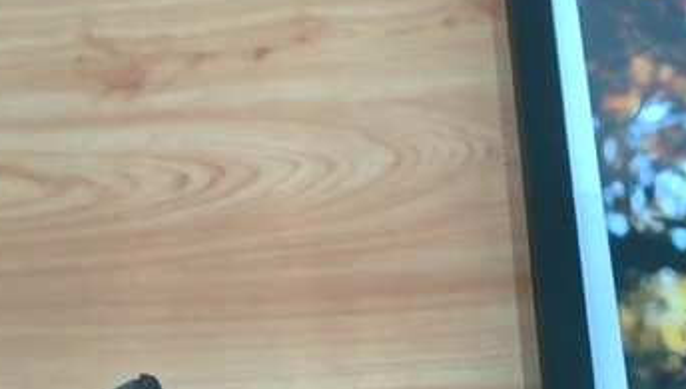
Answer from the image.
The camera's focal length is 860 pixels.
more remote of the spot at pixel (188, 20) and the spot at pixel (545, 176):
spot at pixel (188, 20)
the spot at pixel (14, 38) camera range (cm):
46.4
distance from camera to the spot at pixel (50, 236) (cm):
42.1
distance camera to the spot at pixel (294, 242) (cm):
40.9
